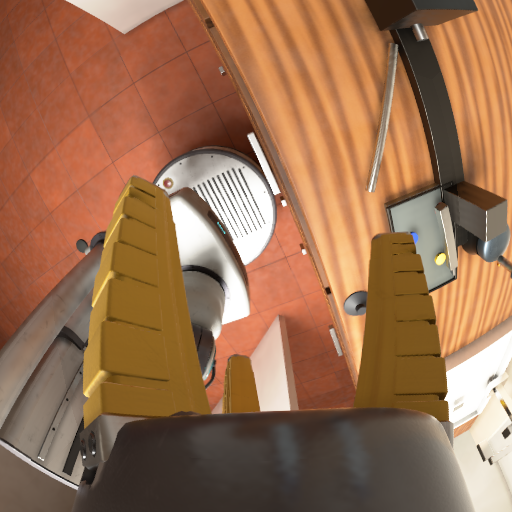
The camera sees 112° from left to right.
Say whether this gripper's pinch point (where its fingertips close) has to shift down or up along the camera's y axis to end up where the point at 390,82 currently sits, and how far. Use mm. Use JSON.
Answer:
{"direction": "up", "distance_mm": 261}

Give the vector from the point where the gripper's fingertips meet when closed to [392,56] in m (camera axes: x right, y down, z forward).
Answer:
(0.194, -0.299, 0.127)

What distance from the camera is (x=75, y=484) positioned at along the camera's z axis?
0.226 meters

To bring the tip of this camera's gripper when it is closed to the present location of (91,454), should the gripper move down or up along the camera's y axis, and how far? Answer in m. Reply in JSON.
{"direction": "down", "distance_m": 0.022}

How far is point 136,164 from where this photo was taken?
1.184m

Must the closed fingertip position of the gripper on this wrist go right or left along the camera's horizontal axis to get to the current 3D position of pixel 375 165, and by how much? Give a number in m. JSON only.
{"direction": "right", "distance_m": 0.174}

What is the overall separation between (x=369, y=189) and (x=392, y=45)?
0.232 m

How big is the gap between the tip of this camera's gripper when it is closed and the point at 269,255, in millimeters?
1310

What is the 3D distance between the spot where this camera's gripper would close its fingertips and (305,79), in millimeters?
311

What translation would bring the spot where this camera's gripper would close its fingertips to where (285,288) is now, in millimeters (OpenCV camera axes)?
(174, 183, 1414)

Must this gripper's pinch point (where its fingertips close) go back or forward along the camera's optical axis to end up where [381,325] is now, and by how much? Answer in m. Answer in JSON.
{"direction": "back", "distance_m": 0.061}

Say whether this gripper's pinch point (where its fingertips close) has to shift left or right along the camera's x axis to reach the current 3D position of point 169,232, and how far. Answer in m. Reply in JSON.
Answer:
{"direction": "left", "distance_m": 0.033}

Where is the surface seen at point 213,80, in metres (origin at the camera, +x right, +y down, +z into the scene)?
(-0.197, -0.813, 1.011)

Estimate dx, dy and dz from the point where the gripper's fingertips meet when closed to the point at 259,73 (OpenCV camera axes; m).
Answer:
(0.002, -0.260, 0.161)

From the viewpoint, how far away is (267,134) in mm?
400

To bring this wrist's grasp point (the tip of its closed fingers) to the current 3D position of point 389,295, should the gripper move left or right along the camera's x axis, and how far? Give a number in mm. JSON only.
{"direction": "right", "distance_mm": 45}

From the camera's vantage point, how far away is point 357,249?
0.424 metres

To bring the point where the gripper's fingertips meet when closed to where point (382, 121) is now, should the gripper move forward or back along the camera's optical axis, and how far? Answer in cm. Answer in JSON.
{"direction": "forward", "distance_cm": 17.8}
